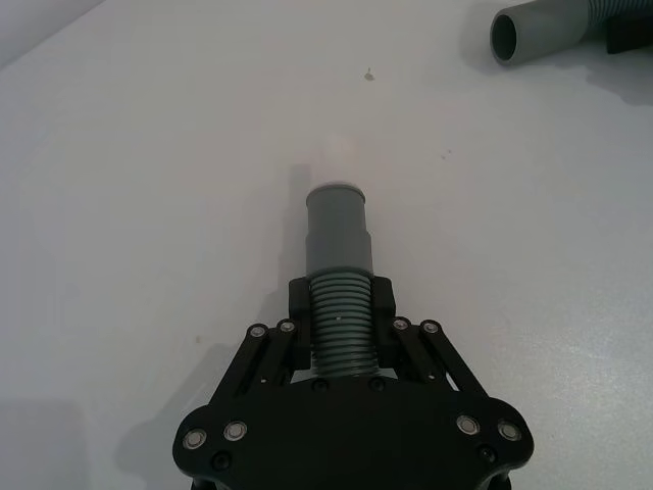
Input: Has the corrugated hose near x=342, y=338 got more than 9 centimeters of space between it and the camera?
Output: yes
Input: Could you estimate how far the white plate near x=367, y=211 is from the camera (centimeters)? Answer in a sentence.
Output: I'd need a view that shows the white plate, and this one doesn't.
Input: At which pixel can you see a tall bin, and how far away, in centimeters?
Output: I don't see the tall bin anywhere in the frame.
